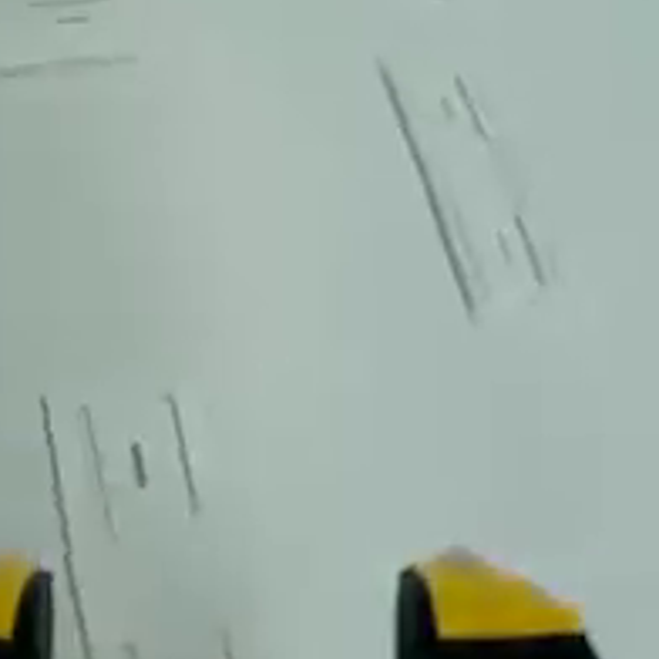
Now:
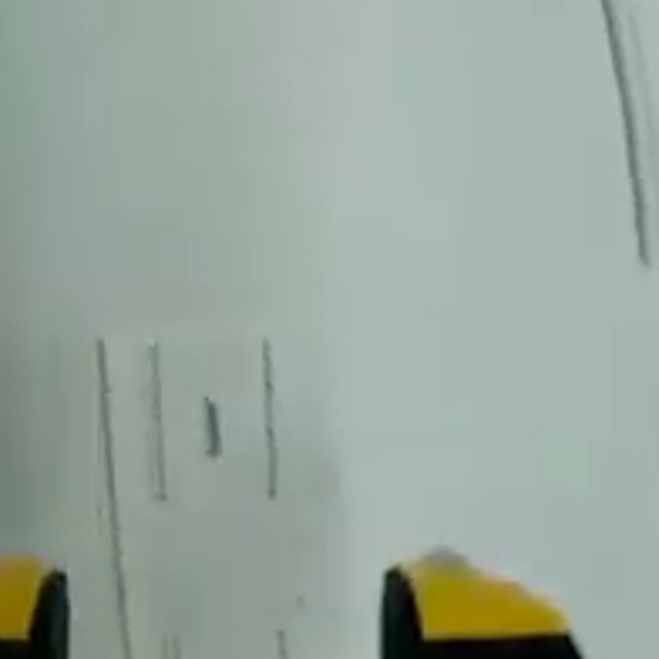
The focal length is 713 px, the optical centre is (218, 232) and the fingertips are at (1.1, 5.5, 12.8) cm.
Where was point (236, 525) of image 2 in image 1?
[169, 547]
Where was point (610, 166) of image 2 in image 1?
[428, 249]
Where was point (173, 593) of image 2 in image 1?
[124, 609]
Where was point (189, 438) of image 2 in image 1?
[121, 475]
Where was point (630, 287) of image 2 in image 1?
[463, 335]
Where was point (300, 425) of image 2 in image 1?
[212, 461]
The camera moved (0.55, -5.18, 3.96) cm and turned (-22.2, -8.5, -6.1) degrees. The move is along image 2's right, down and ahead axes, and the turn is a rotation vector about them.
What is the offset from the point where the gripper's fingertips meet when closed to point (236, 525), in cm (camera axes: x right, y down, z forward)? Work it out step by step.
Same point in image 1: (169, 547)
Lens distortion: large, but it has little effect on this depth
Without the rotation = (169, 547) rotated by (22.2, 8.5, 6.1) degrees = (259, 251)
Disparity in y = 251 − 525 = -274 px
Pixels from centre = 251 − 232 = 19 px
Depth = (focal length × move down − pixels from centre × move ahead) ÷ disparity = (713 × (-5.18) − 19 × 3.96) ÷ (-274) = (-3693.34 − 75.24) ÷ (-274) = -3768.58 ÷ (-274) = 13.8 cm
Right of the camera ≈ 0.4 cm
Down from the camera ≈ 6.0 cm
From the fingertips = (right, down, depth) − fingertips = (0.4, 6.0, 13.8) − (1.1, 5.5, 12.8) = (-0.7, 0.5, 1.0) cm
Is that point where the fingertips would close? maybe
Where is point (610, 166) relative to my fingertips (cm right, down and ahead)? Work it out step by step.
Same point in image 1: (428, 249)
Lens distortion: large, but it has little effect on this depth
Without the rotation = (428, 249) rotated by (22.2, 8.5, 6.1) degrees = (581, -15)
Disparity in y = -15 − 166 = -181 px
Pixels from centre = -15 − 232 = -247 px
Depth = (focal length × move down − pixels from centre × move ahead) ÷ disparity = (713 × (-5.18) − (-247) × 3.96) ÷ (-181) = (-3693.34 − (-978.12)) ÷ (-181) = -2715.22 ÷ (-181) = 15.0 cm
Right of the camera ≈ 9.3 cm
Down from the camera ≈ -1.6 cm
From the fingertips = (right, down, depth) − fingertips = (9.3, -1.6, 15.0) − (1.1, 5.5, 12.8) = (8.2, -7.1, 2.2) cm
Is that point where the fingertips would close? no
